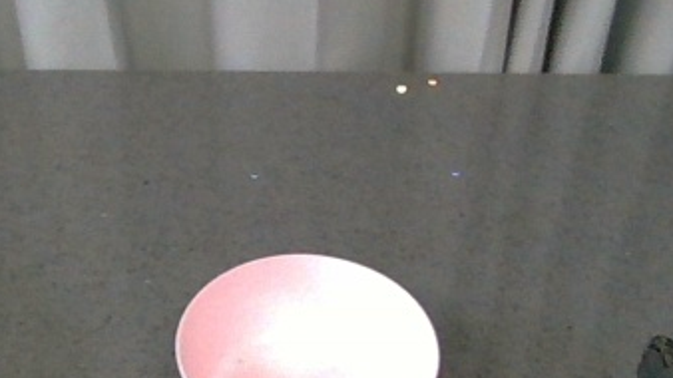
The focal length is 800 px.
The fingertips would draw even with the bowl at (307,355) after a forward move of 25.2cm.
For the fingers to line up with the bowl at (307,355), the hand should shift 2.6cm right.
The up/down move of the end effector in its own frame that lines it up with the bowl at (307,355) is 23.0cm down.
